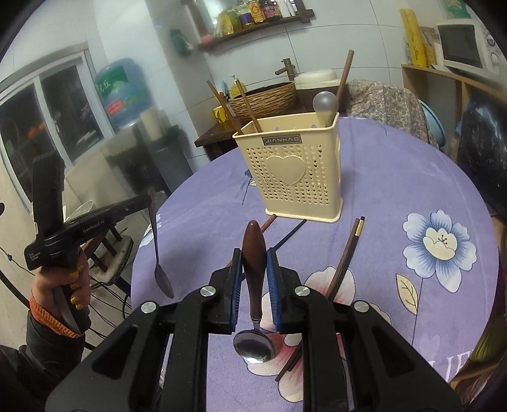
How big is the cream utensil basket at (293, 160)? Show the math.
Actual size ≈ 16.6 cm
Edges: (285, 115), (290, 217)
Size in the image = √((290 - 285)² + (217 - 115)²) = 102 px
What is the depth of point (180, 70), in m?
0.865
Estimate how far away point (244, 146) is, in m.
0.265
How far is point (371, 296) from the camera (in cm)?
18.0
